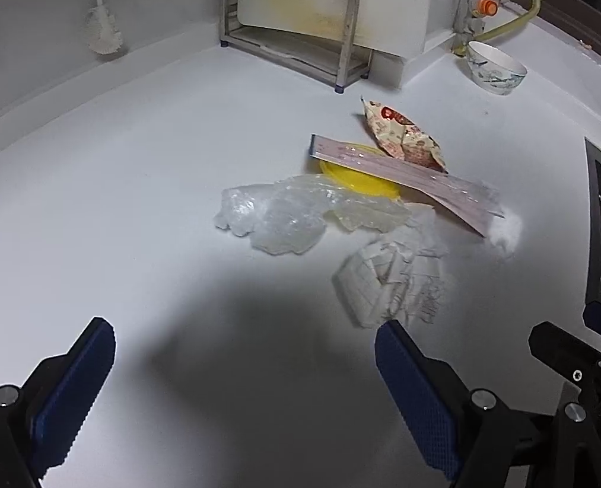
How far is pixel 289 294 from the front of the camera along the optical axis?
0.25 metres

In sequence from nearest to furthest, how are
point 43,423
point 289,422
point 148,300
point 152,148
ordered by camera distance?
point 43,423
point 289,422
point 148,300
point 152,148

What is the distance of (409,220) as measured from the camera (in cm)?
28.5

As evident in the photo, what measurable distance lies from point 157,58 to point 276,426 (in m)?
0.45

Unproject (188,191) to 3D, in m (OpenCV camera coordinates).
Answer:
(-0.093, -0.043, 0.290)

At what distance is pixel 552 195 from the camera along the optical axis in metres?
0.37

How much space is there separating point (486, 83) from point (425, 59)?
115 mm

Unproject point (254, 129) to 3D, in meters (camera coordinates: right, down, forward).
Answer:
(-0.045, -0.116, 0.353)

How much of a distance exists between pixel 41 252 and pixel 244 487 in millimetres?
225

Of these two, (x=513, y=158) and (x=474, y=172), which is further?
(x=513, y=158)

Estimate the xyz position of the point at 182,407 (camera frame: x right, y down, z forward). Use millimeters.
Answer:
(-65, 96, 188)

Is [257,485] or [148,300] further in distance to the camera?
[148,300]

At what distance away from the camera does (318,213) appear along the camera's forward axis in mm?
286

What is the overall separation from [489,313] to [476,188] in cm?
14.2

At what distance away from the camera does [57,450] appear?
0.06m

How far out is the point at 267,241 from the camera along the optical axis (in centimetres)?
26.9

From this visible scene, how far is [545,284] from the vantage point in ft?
0.93

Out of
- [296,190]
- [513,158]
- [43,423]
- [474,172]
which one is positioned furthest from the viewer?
[513,158]

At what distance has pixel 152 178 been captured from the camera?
0.967 ft

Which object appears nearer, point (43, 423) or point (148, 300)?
point (43, 423)

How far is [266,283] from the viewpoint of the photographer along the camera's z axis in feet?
0.81

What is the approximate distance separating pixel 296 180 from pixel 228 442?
194mm

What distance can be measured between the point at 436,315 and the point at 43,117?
443 millimetres
